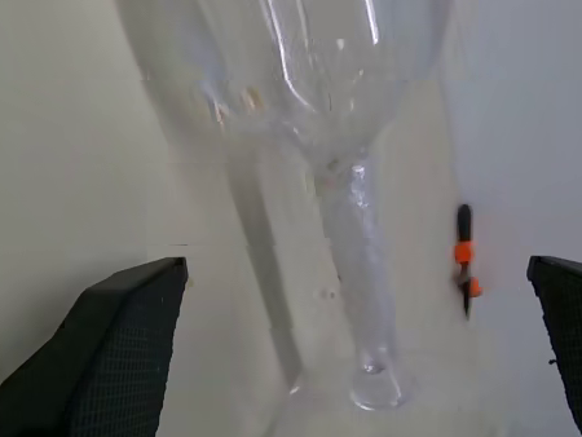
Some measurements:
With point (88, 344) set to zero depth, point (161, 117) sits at 0.06 m.
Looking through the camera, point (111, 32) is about 0.12 m away.
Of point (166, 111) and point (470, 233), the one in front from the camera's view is point (166, 111).
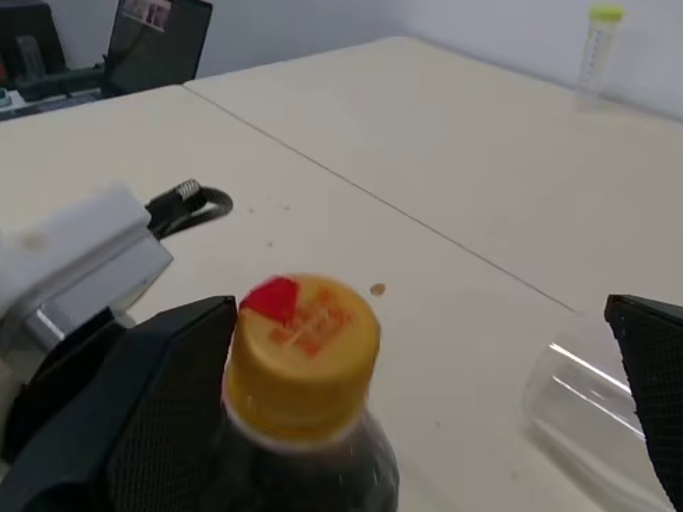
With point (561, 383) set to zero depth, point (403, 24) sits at 0.55 m.
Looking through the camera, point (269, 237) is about 0.43 m away.
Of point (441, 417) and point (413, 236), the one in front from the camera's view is point (441, 417).
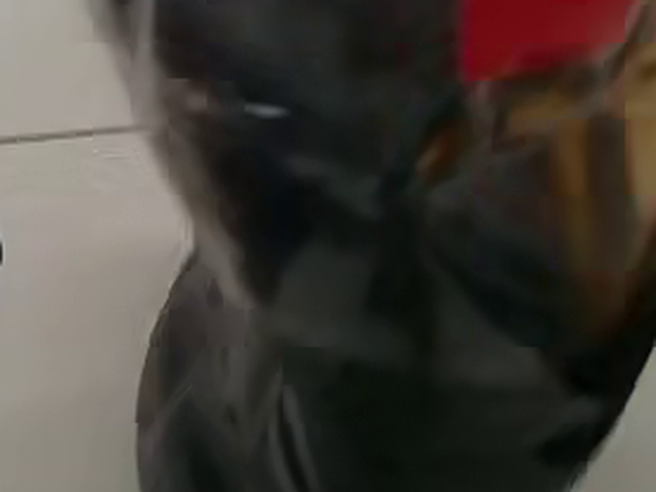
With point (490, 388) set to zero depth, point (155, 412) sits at 0.03 m.
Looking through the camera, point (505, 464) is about 0.08 m away.
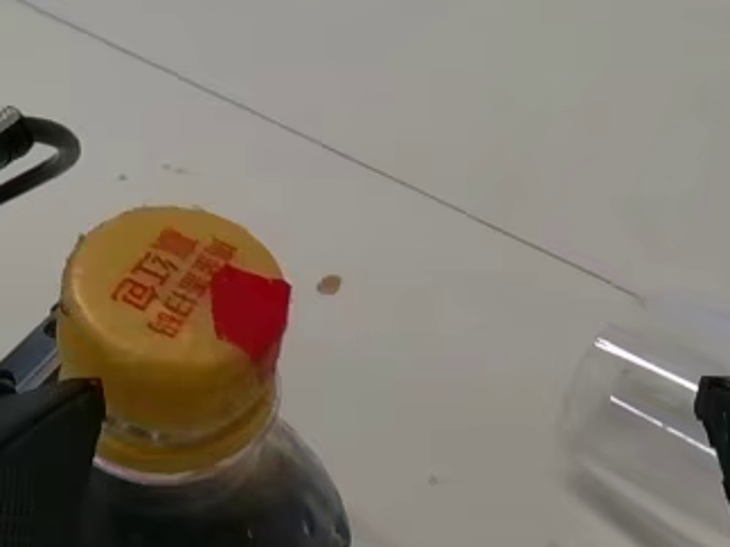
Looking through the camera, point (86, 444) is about 0.10 m away.
